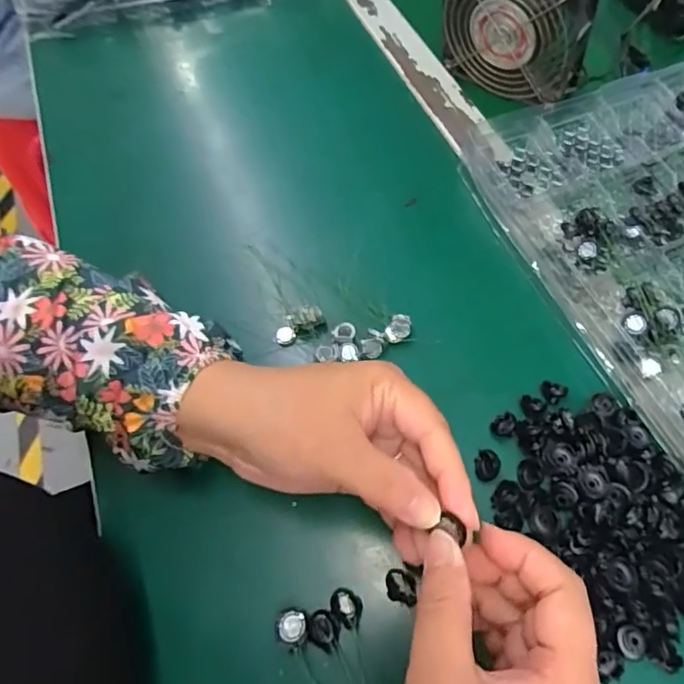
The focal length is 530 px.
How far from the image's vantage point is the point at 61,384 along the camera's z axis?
0.289m

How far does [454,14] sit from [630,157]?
0.191 metres

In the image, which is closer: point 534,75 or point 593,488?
point 593,488

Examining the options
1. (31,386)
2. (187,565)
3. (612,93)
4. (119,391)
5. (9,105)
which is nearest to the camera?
(119,391)

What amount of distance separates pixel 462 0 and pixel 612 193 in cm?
20.3

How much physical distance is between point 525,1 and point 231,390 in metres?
0.358

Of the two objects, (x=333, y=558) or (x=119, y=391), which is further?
(x=333, y=558)

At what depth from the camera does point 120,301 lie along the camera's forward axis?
0.297 m

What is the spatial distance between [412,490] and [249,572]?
0.158 meters

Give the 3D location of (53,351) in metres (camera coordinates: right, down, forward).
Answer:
(-0.139, 0.002, 0.289)

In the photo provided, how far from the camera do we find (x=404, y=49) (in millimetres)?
478

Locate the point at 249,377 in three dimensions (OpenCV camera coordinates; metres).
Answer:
(-0.040, 0.015, 0.260)

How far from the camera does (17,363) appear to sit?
295 millimetres

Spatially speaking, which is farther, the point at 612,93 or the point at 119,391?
the point at 612,93

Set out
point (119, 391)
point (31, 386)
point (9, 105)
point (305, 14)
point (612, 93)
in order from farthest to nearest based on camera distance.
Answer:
1. point (9, 105)
2. point (305, 14)
3. point (612, 93)
4. point (31, 386)
5. point (119, 391)

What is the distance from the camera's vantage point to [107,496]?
335 mm

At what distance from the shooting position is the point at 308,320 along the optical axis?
343 mm

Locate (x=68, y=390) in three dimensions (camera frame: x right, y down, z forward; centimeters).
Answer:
(-13.1, 2.1, 28.9)

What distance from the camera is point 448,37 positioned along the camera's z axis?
0.435m

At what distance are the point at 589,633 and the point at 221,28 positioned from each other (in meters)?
0.605

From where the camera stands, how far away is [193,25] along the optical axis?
54.7 cm

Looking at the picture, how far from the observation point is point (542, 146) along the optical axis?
1.231ft

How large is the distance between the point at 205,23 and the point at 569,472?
0.549m
